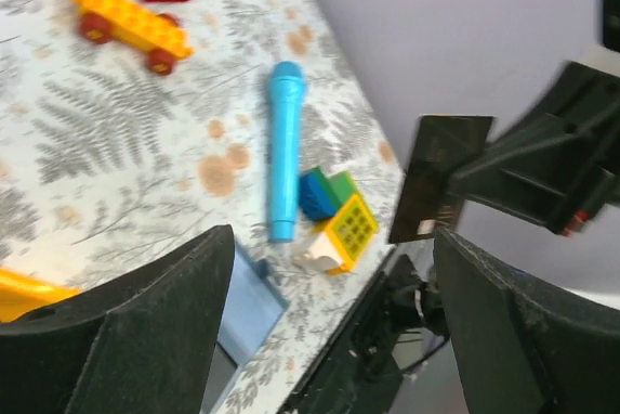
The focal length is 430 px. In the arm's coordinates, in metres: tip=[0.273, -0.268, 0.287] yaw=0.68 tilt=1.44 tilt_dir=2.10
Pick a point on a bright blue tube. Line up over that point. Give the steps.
Bright blue tube: at (287, 81)
Spot straight below the gripper: (53, 325)
Error right in the image ≈ 0.161 m
Error up in the image ≈ 0.314 m
Image right, in the arm's axes = (cos(yaw), sin(yaw)) = (cos(0.68), sin(0.68)) = (0.778, 0.629)
Image up, in the arm's axes = (-sin(yaw), cos(yaw)) = (-0.629, 0.778)
Move = error right × image right + error up × image up = 0.161 × (0.778, 0.629) + 0.314 × (-0.629, 0.778) = (-0.072, 0.346) m
Goal = tip + move = (0.273, -0.268) + (-0.072, 0.346) = (0.201, 0.078) m
Length of the move = √((-0.072)² + 0.346²) = 0.353 m
Already lined up (within 0.02 m)? 0.353 ≥ 0.02, so no
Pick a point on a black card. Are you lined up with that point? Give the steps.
Black card: at (448, 139)
Spot straight below the gripper: (53, 325)
Error right in the image ≈ 0.084 m
Error up in the image ≈ 0.081 m
Image right, in the arm's axes = (cos(yaw), sin(yaw)) = (cos(0.68), sin(0.68)) = (0.778, 0.629)
Image up, in the arm's axes = (-sin(yaw), cos(yaw)) = (-0.629, 0.778)
Move = error right × image right + error up × image up = 0.084 × (0.778, 0.629) + 0.081 × (-0.629, 0.778) = (0.014, 0.116) m
Goal = tip + move = (0.273, -0.268) + (0.014, 0.116) = (0.287, -0.152) m
Length of the move = √(0.014² + 0.116²) = 0.117 m
Lined up (within 0.02 m)? 0.117 ≥ 0.02, so no
